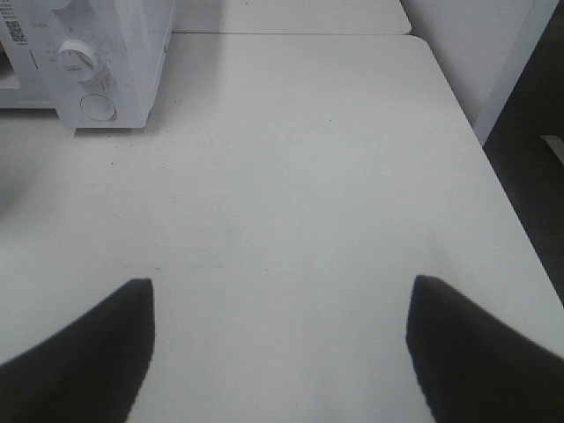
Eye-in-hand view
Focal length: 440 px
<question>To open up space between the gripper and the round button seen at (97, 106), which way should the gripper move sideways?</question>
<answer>right</answer>
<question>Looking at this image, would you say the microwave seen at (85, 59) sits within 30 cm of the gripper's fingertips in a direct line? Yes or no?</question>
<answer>no</answer>
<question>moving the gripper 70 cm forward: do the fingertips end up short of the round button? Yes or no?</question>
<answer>no</answer>
